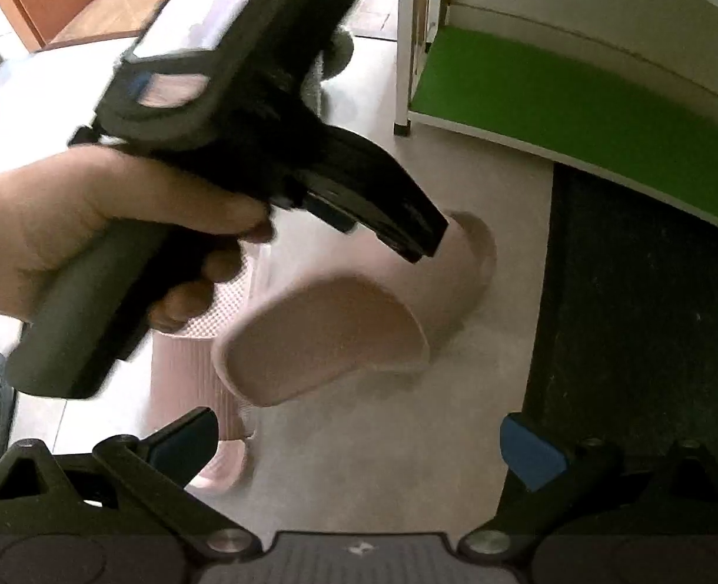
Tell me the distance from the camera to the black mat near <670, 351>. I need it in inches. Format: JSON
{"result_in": 14.0}
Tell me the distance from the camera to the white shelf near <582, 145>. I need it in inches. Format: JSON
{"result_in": 16.2}
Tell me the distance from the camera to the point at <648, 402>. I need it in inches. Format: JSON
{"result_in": 13.4}
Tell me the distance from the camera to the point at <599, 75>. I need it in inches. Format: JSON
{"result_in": 18.2}
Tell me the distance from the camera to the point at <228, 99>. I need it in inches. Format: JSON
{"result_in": 4.2}
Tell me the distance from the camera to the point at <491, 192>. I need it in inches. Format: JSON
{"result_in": 17.2}
